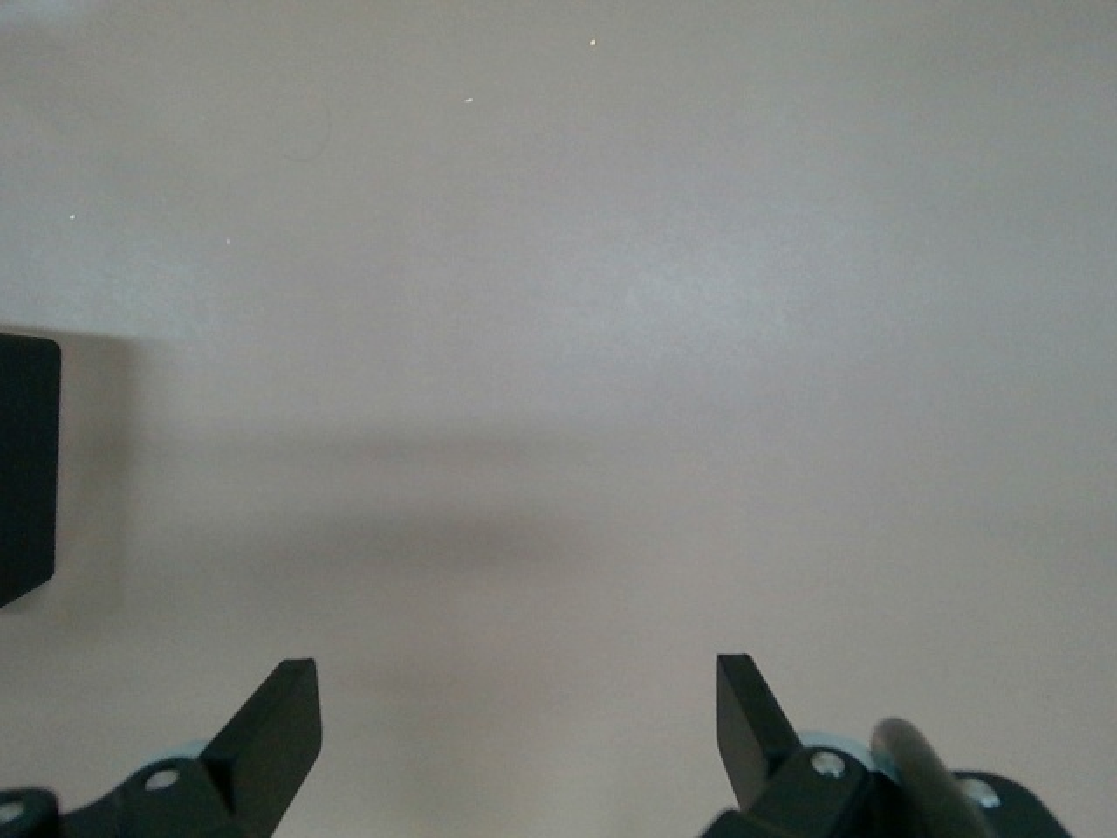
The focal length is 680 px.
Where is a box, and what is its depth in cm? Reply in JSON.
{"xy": [25, 463], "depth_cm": 56.1}
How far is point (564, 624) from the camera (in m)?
0.612
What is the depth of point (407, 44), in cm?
56.9
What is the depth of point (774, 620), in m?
0.608
